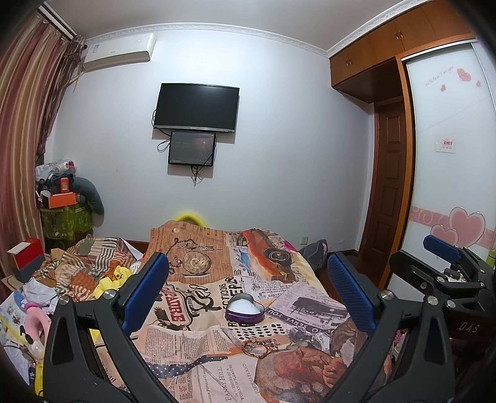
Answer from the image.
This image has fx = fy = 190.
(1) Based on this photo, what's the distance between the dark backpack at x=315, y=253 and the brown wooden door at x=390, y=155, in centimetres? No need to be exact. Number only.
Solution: 141
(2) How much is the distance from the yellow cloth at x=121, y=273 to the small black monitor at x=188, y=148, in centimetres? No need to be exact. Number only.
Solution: 117
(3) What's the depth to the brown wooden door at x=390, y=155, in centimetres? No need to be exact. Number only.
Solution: 169
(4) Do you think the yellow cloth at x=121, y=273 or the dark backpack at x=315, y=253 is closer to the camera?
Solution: yellow cloth
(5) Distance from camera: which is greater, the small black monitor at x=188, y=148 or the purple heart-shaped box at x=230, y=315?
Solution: small black monitor
